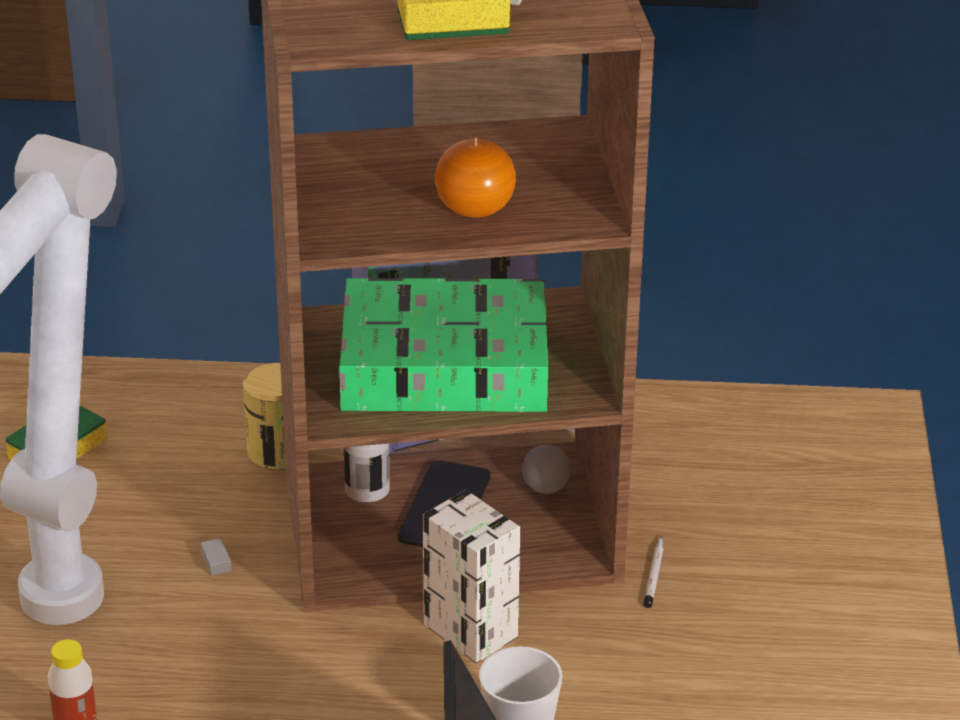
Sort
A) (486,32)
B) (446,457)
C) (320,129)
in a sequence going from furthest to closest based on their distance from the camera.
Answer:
(320,129) → (446,457) → (486,32)

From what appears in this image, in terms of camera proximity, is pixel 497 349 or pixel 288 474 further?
pixel 288 474

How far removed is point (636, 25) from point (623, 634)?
70.0 centimetres

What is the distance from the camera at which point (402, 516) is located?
277.5 cm

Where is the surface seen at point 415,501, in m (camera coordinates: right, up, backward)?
(-0.075, -0.164, -2.785)

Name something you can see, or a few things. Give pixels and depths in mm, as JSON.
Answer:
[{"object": "block", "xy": [216, 556], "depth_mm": 2711}, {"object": "bottle", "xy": [71, 683], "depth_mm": 2442}]

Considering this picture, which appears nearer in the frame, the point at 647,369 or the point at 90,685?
the point at 90,685

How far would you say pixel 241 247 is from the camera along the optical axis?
457.8 centimetres

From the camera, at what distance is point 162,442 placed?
290.7 cm

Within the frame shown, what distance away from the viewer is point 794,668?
2.591 meters

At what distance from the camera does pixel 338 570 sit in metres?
2.697

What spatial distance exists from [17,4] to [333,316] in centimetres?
241.9

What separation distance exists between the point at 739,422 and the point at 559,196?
56.9cm

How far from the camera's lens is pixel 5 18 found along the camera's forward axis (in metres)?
4.917

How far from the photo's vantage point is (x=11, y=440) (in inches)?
112.49

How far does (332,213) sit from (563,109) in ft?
6.847

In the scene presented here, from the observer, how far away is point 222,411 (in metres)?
2.958

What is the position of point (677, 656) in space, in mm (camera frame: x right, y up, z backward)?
(214, -322, -2605)
